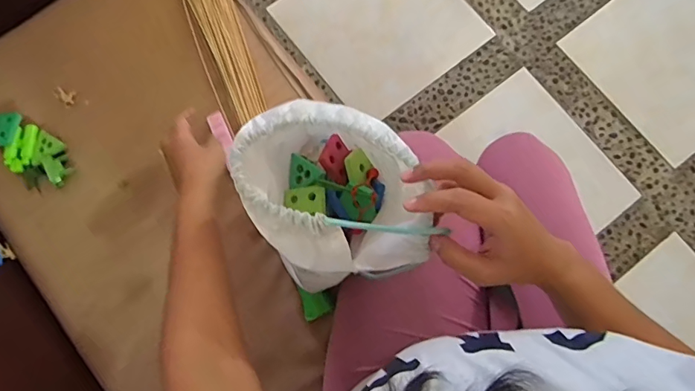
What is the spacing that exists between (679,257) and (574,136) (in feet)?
1.152

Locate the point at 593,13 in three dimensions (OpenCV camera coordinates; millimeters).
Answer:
(603, -446, 1160)

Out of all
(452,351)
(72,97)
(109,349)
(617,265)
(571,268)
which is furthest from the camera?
(617,265)

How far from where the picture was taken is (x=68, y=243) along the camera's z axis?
673 mm

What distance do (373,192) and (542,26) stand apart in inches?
34.19

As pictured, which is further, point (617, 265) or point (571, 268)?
point (617, 265)

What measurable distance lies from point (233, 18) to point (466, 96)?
1.984 ft

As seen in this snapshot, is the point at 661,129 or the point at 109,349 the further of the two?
the point at 661,129

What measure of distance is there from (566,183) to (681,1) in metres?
0.881

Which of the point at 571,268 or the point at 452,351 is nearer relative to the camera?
the point at 452,351

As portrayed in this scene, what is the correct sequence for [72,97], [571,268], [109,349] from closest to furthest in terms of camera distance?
[571,268], [109,349], [72,97]

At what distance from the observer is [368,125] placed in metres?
0.425

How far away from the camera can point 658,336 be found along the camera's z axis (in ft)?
1.400

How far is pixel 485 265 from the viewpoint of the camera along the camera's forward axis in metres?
0.388

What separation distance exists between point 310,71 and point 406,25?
9.84 inches

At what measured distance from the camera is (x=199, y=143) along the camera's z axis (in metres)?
0.606

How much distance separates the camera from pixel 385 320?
58.6 centimetres

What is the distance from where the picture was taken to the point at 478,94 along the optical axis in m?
1.130

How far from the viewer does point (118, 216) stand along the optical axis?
69.4 cm

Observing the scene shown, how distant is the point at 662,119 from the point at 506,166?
737mm

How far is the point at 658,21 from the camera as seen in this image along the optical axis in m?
1.146

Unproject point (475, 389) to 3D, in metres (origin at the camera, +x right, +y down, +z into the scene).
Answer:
(0.077, 0.117, 0.284)

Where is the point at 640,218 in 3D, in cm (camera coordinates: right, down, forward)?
(66.5, 5.2, 107.5)
